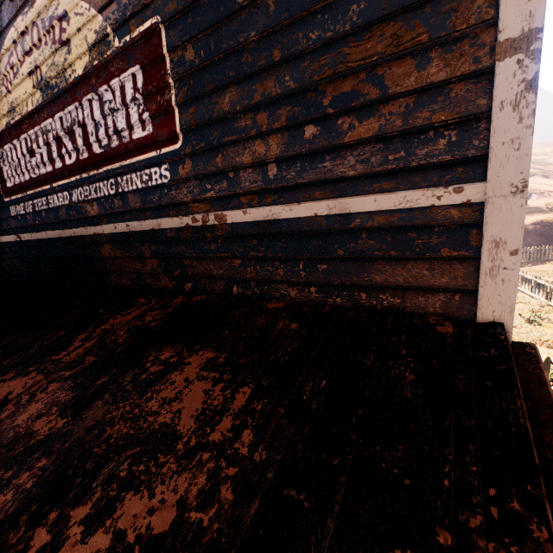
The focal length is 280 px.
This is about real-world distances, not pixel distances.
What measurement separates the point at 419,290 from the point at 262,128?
1690 mm

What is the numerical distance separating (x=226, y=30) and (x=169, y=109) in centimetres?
85

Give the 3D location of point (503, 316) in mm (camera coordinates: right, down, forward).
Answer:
(1360, 241, 1658)

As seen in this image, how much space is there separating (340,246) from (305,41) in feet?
4.59

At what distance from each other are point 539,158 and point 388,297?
215 ft

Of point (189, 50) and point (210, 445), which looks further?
point (189, 50)

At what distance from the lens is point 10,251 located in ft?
18.9

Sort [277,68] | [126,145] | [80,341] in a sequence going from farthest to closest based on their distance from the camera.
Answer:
[126,145] → [80,341] → [277,68]

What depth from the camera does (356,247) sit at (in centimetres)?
202

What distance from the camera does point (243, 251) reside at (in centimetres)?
257

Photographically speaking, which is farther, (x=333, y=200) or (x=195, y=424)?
(x=333, y=200)

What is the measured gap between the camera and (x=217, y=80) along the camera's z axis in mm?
2271

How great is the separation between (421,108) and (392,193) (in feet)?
1.60

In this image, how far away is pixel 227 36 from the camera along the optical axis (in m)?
2.13

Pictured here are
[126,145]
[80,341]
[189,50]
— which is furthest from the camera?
[126,145]

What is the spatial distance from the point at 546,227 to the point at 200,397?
93.8 ft

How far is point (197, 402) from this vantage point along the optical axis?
162 centimetres

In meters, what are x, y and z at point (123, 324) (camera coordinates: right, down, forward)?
(-1.51, 0.48, 2.75)

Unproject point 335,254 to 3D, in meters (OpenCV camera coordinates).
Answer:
(0.45, -0.17, 2.11)

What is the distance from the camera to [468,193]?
1.60 metres

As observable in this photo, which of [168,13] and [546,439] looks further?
[168,13]

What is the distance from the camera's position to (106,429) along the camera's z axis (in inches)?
62.5

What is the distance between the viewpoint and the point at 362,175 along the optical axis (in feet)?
6.18
